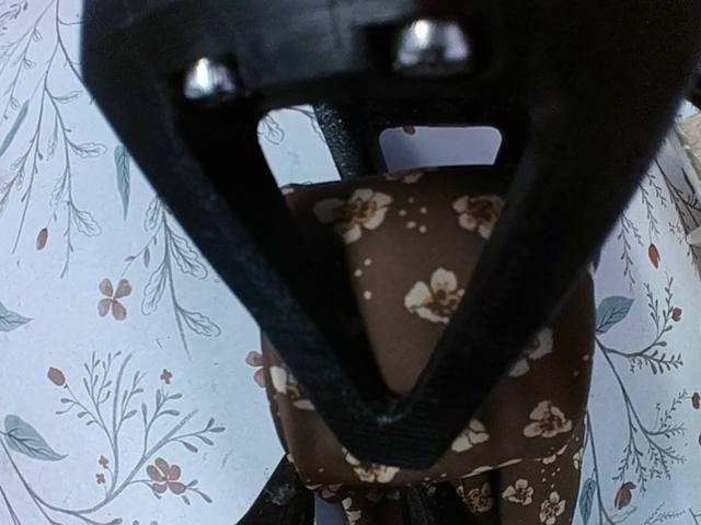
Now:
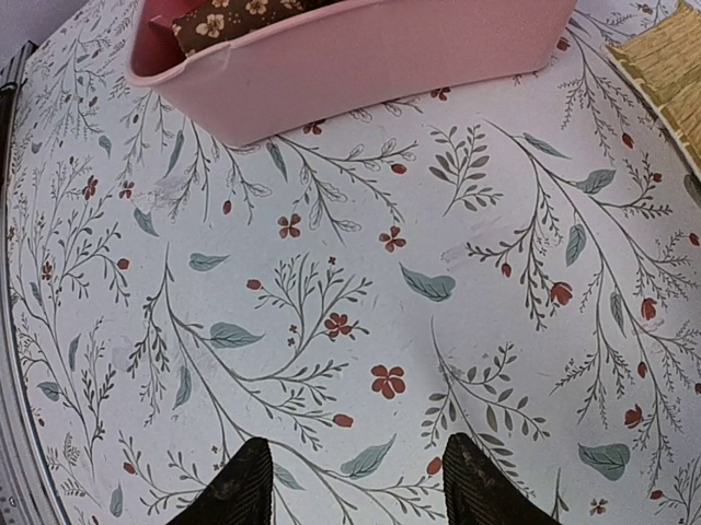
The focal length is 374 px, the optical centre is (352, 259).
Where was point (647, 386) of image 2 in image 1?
out of view
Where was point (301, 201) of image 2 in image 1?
[138, 260]
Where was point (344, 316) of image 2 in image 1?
[176, 468]
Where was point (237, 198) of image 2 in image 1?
[56, 228]
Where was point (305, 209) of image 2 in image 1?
[140, 275]
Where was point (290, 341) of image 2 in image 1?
[100, 478]
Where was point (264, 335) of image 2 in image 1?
[66, 456]
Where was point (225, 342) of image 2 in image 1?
[20, 445]
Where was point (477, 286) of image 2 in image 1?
hidden
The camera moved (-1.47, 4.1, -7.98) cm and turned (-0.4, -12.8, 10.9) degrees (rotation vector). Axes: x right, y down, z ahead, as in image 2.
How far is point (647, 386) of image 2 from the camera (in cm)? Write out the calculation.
Same point in image 1: out of view, so can't triangulate
Estimated depth ≈ 14.1 cm
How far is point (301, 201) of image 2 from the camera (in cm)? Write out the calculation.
Same point in image 1: (138, 260)
Lens distortion: too large to triangulate
Estimated depth ≈ 19.7 cm
